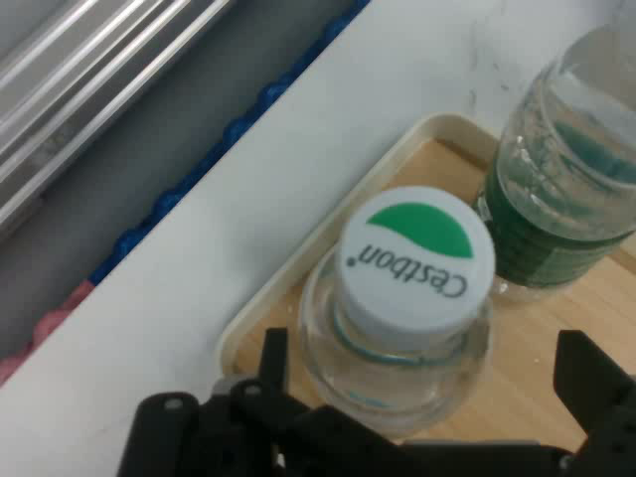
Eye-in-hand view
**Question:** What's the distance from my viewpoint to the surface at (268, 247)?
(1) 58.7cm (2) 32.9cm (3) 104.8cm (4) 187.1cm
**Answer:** (2)

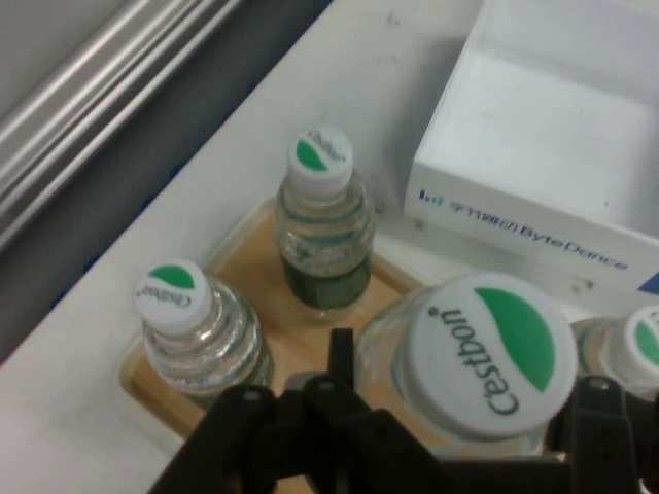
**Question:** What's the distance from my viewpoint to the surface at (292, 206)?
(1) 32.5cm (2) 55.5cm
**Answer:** (1)

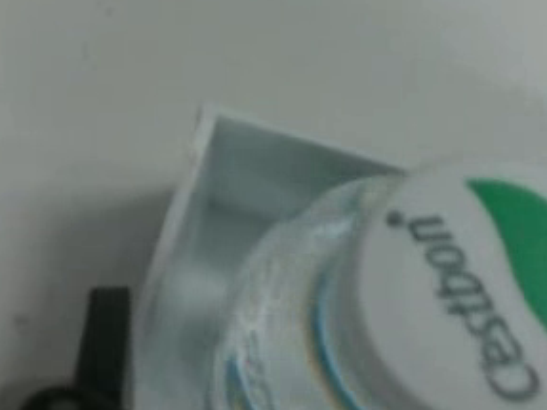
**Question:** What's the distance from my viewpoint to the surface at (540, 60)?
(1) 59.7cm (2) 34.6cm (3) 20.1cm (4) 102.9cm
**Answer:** (2)

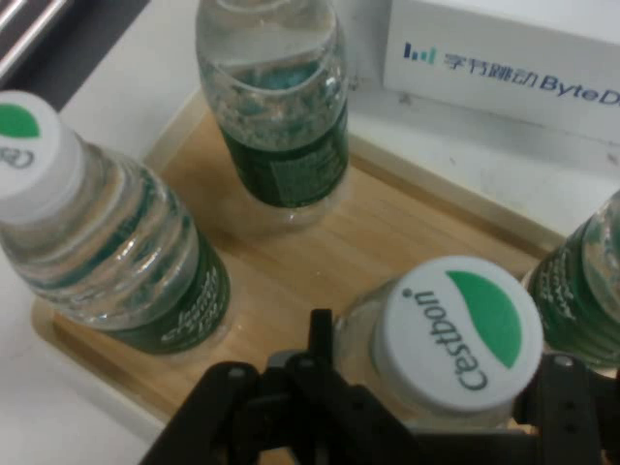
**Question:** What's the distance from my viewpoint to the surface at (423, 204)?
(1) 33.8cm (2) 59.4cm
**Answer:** (1)

